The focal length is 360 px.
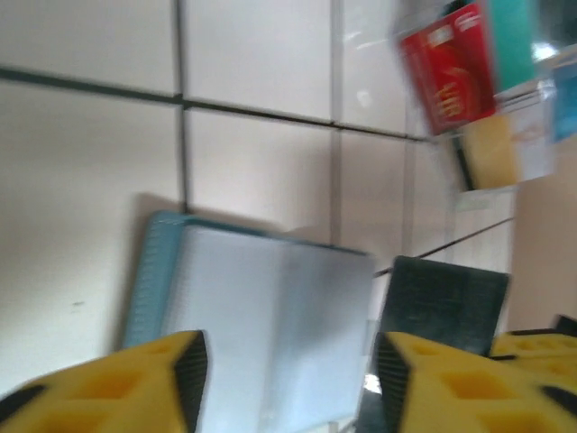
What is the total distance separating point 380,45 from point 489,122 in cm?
12.1

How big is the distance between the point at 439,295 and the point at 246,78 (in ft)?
0.41

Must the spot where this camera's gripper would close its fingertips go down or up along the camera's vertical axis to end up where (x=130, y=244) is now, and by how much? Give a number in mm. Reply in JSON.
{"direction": "up", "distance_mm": 25}

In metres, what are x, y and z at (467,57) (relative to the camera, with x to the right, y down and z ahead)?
(0.128, -0.114, 0.249)

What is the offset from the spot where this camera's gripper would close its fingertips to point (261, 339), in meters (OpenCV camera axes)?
(-0.013, 0.020, 0.067)

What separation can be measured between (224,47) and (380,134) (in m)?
0.13

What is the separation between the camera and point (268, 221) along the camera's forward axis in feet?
0.56

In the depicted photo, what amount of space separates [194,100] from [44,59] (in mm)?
50

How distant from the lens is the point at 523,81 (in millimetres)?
268

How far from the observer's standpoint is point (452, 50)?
0.25m

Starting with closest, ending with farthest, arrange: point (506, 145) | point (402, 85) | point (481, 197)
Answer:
1. point (402, 85)
2. point (506, 145)
3. point (481, 197)

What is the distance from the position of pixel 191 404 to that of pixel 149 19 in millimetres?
122

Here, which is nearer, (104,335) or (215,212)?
(104,335)

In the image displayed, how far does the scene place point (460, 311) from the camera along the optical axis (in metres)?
0.15

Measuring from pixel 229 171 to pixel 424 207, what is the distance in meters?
0.21

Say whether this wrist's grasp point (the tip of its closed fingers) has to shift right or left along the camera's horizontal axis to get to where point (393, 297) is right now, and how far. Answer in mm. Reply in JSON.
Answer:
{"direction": "right", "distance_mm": 46}

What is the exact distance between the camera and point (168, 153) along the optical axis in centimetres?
13.2

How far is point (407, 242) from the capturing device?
28.8 centimetres

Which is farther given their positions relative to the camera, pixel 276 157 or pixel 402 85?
pixel 402 85

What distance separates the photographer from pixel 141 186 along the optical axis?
126mm

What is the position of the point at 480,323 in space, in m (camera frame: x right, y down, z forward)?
(0.081, 0.044, 0.148)

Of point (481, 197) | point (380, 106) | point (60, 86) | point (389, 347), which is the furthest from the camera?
point (481, 197)

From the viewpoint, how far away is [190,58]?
0.445 ft

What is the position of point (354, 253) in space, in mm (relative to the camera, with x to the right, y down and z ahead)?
(42, 21, 220)

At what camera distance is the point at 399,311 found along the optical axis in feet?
0.51

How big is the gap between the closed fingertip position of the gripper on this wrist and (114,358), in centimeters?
4.3

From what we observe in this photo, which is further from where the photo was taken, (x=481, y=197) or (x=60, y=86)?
(x=481, y=197)
